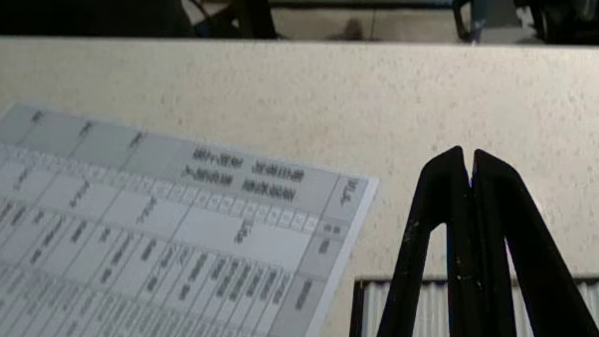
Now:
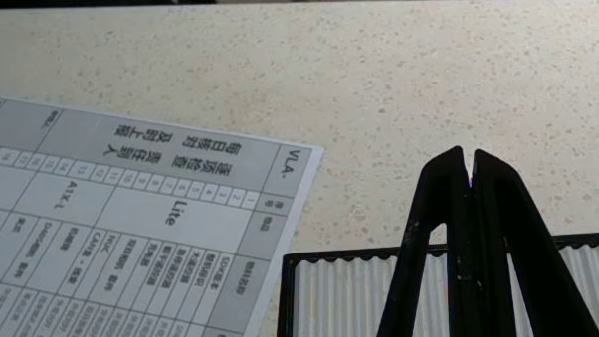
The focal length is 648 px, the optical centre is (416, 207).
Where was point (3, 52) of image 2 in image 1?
[96, 77]
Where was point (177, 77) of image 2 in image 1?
[249, 107]
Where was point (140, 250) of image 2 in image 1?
[211, 264]
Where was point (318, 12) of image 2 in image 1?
[379, 52]
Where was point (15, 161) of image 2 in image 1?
[103, 177]
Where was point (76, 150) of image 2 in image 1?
[157, 170]
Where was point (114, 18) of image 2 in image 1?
[195, 51]
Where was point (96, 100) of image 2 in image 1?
[176, 126]
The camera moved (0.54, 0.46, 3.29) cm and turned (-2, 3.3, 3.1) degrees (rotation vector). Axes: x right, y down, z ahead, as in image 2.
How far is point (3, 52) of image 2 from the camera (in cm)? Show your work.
Match in image 1: (96, 77)
Lens distortion: too large to triangulate
Depth ≈ 44.2 cm
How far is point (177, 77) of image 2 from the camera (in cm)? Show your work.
Match in image 1: (249, 107)
Lens distortion: small
Corrected for the turn = (249, 107) rotated by (2, -3.3, -3.1) degrees = (202, 92)
Parallax in x = 202 - 177 = 25 px
Pixels from centre = 202 - 416 = -214 px
Depth = (focal length * move right - pixels from centre * move ahead) / parallax = (648 * 0.54 - (-214) * 3.29) / 25 = (349.92 - (-704.06)) / 25 = 1053.98 / 25 = 42.2 cm
